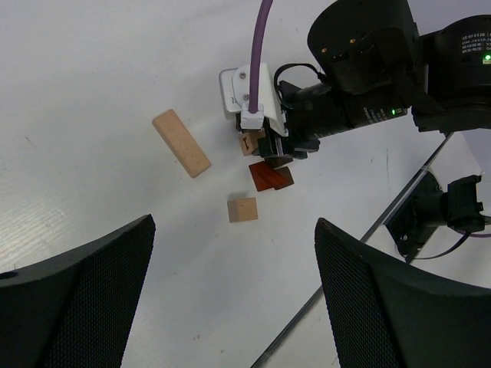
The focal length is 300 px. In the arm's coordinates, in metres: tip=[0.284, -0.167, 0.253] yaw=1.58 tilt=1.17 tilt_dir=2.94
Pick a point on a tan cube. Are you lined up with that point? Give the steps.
Tan cube: at (242, 210)
Spot straight below the gripper: (149, 241)
Error right in the image ≈ 0.111 m
Error up in the image ≈ 0.044 m
Image right, in the arm's axes = (cos(yaw), sin(yaw)) = (cos(1.58), sin(1.58)) = (-0.009, 1.000)
Image up, in the arm's axes = (-sin(yaw), cos(yaw)) = (-1.000, -0.009)
Move = error right × image right + error up × image up = 0.111 × (-0.009, 1.000) + 0.044 × (-1.000, -0.009) = (-0.045, 0.111) m
New position = tip + move = (0.284, -0.167) + (-0.045, 0.111) = (0.239, -0.056) m
Distance to move = √((-0.045)² + 0.111²) = 0.120 m
Lined up (within 0.02 m)? 0.120 ≥ 0.02, so no
